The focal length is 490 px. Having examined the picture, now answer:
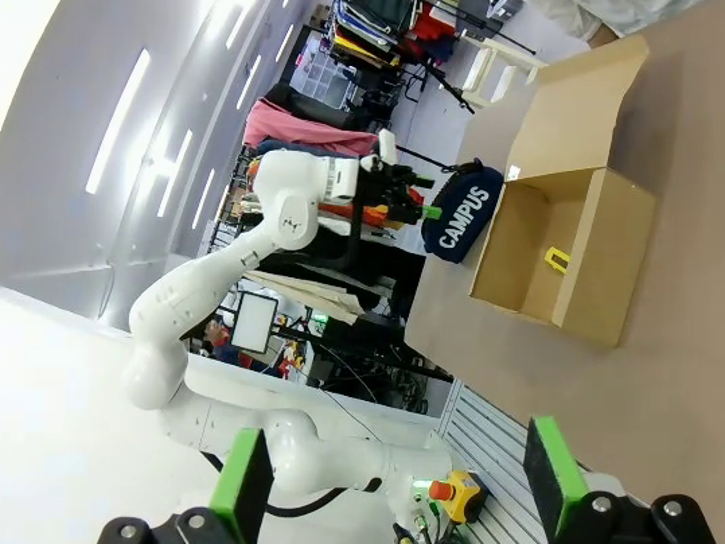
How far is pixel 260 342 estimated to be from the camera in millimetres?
1470

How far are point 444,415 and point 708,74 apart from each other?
2.996 feet

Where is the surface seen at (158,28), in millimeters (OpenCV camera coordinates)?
(-1538, -1813, 3125)

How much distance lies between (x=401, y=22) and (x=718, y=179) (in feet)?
9.797

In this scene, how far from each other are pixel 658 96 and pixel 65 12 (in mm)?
2545

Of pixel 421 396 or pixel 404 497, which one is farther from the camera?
pixel 421 396

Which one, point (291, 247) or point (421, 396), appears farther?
point (421, 396)

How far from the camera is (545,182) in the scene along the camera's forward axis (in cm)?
62.6

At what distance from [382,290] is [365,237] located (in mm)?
258

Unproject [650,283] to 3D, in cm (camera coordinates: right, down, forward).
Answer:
(31.0, 1.0, 46.6)

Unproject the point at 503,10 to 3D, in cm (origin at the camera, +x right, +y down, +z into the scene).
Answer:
(108.0, -207.3, 336.2)

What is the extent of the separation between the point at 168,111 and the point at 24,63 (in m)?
2.517

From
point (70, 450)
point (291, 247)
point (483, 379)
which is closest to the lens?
point (483, 379)

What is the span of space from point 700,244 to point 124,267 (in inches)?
184.59

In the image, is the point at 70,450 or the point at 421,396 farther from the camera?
the point at 421,396

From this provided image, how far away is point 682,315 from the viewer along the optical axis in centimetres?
40.9

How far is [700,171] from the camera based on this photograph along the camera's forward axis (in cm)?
42.6

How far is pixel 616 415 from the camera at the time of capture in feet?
1.489

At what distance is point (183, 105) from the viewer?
4.556 meters

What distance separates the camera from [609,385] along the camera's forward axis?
1.572 ft

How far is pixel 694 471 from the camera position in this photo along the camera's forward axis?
33.2 centimetres

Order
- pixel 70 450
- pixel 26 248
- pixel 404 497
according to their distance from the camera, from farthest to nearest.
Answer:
pixel 26 248, pixel 70 450, pixel 404 497

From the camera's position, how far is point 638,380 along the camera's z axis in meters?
0.441
